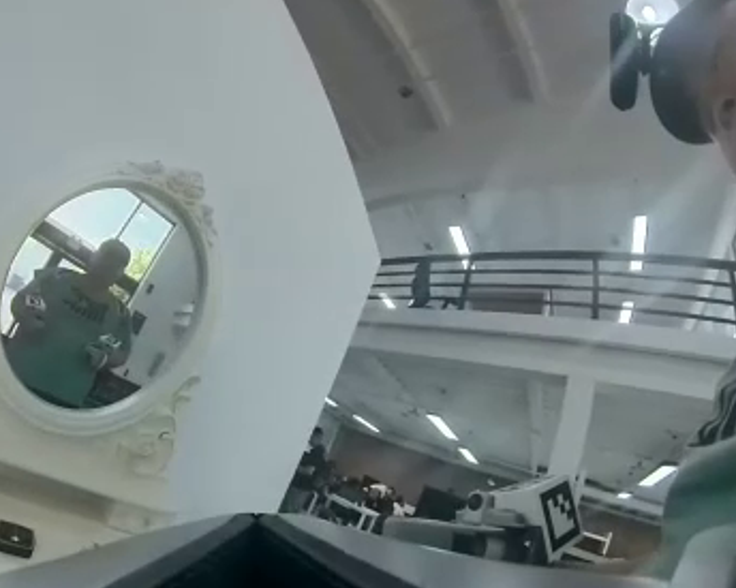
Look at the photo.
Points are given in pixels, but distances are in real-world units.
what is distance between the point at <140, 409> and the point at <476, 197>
~5.40 m

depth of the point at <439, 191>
~5.32 m

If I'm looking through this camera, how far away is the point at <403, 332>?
~3.84 m

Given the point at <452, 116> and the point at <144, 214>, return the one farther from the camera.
the point at <452, 116>

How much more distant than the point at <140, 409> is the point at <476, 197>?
~4.60 m

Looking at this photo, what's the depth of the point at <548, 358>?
~2.83 m

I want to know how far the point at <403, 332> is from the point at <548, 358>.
~1.57 m

